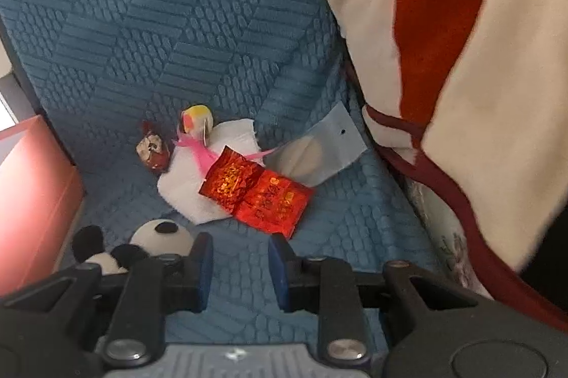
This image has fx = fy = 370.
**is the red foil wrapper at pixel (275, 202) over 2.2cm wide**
yes

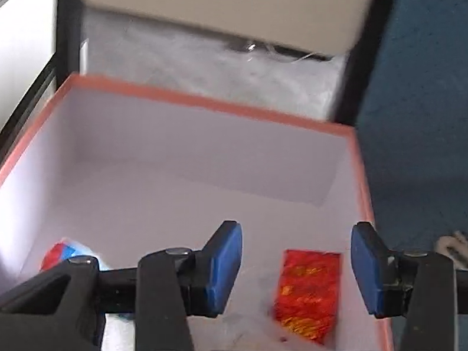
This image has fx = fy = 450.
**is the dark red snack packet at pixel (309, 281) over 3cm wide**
yes

